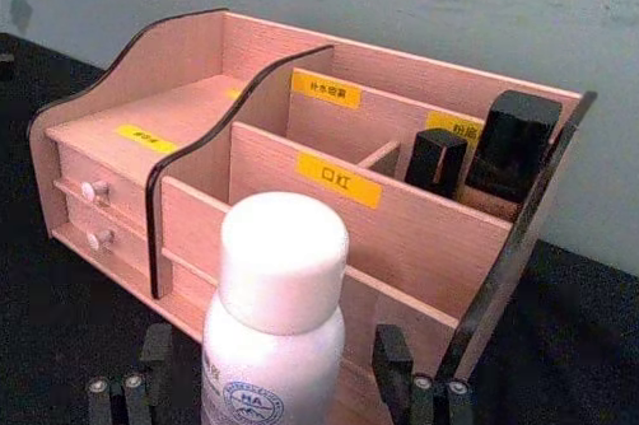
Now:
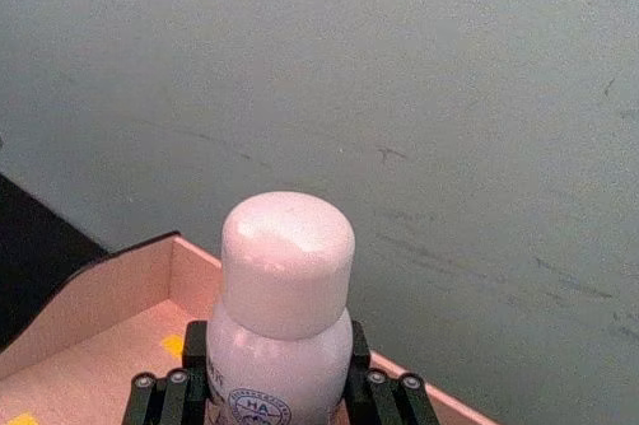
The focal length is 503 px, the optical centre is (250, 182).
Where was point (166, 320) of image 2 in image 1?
[222, 84]
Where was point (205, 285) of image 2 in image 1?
[255, 47]
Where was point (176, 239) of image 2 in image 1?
[225, 13]
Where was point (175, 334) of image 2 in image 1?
[232, 90]
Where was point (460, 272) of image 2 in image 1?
[475, 8]
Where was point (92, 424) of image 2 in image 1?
[182, 129]
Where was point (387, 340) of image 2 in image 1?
hidden
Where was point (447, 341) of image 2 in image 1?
hidden
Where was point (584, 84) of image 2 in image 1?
out of view
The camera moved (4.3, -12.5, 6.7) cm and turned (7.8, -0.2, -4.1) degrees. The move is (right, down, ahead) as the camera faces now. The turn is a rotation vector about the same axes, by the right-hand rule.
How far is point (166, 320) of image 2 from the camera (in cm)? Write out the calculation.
In image 1: (222, 84)
Lens distortion: small
Without the rotation = (222, 84) rotated by (-7.8, 0.2, 4.1) degrees = (229, 152)
Disparity in y = 152 - 320 = -168 px
Pixels from centre = 152 - 182 = -30 px
Depth = (focal length * move down - pixels from centre * move ahead) / disparity = (503 * (-12.5) - (-30) * 6.7) / (-168) = (-6287.5 - (-201)) / (-168) = -6086.5 / (-168) = 36.2 cm
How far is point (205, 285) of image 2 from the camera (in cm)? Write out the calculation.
In image 1: (255, 47)
Lens distortion: small
Without the rotation = (255, 47) rotated by (-7.8, 0.2, 4.1) degrees = (264, 119)
Disparity in y = 119 - 285 = -166 px
Pixels from centre = 119 - 182 = -63 px
Depth = (focal length * move down - pixels from centre * move ahead) / disparity = (503 * (-12.5) - (-63) * 6.7) / (-166) = (-6287.5 - (-422.1)) / (-166) = -5865.4 / (-166) = 35.3 cm
